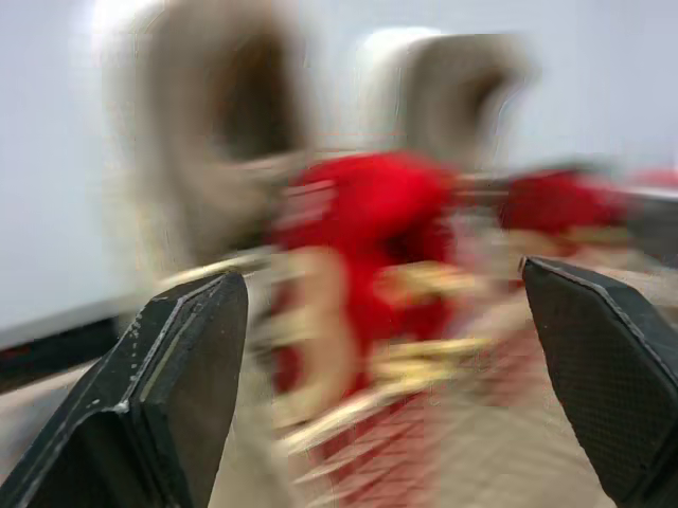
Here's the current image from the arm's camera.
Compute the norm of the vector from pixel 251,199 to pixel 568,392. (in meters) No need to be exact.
0.13
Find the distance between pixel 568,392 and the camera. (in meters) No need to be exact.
0.08
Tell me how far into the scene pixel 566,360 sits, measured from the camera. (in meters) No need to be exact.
0.08
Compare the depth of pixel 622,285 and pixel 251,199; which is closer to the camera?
pixel 622,285
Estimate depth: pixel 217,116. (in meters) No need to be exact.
0.17
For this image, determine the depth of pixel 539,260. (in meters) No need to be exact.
0.09
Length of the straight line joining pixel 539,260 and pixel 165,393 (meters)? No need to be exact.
0.08
